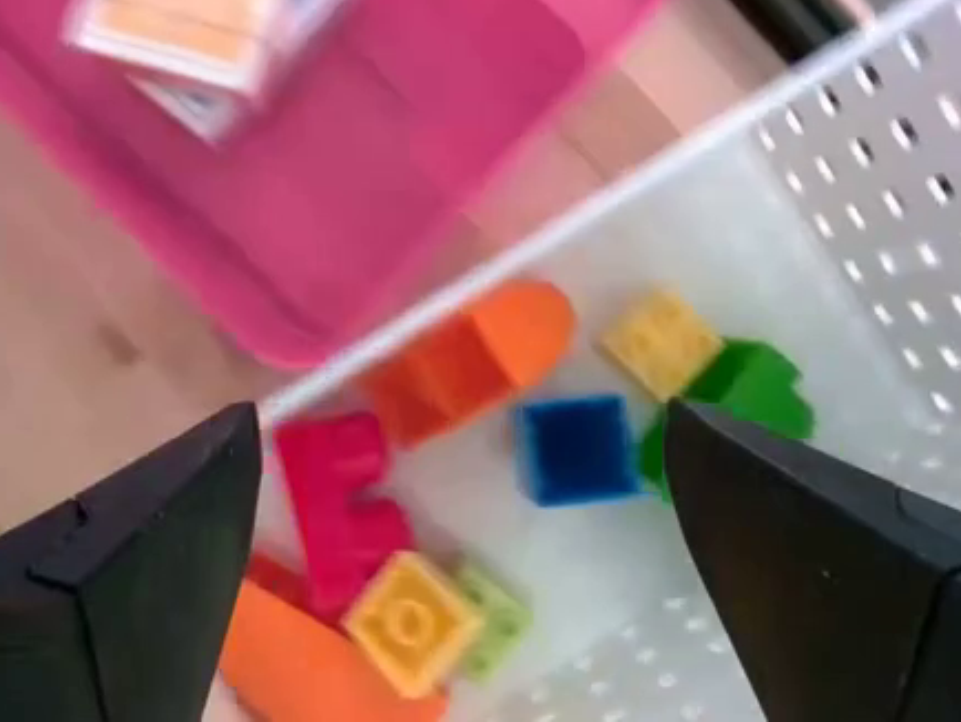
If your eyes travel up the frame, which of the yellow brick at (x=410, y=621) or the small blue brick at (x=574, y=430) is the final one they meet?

the small blue brick

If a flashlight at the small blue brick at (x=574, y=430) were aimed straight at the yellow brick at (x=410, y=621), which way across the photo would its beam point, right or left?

left

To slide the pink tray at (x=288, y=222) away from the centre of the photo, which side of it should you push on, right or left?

right

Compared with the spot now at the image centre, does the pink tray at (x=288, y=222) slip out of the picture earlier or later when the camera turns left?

later

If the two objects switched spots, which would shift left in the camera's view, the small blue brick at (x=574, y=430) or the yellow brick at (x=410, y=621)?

the small blue brick

